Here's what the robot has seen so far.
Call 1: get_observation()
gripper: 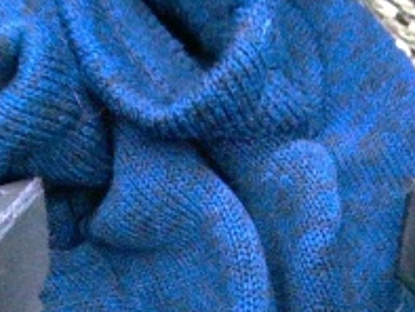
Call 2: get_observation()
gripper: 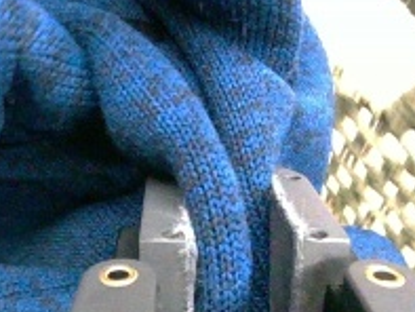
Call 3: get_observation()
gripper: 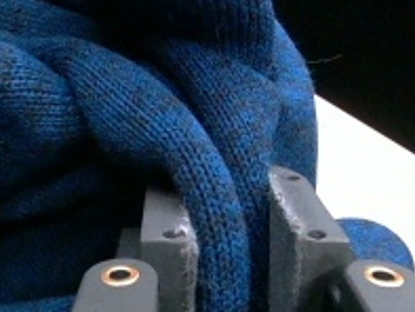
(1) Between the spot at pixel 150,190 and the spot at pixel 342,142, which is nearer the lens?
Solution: spot at pixel 150,190
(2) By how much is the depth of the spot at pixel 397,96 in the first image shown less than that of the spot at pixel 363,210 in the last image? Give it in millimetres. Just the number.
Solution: 447
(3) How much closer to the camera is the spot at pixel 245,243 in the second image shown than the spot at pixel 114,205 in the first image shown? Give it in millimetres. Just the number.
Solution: 20
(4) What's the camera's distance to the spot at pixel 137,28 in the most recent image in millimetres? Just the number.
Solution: 103
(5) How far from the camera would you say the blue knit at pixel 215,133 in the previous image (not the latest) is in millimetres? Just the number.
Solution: 90
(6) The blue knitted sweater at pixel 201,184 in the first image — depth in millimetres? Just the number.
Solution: 103
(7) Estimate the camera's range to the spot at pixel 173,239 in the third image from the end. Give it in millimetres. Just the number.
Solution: 104
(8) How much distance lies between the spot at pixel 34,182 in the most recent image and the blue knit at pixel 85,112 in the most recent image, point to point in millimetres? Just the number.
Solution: 21
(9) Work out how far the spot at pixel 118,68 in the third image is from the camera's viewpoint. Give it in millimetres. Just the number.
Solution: 92
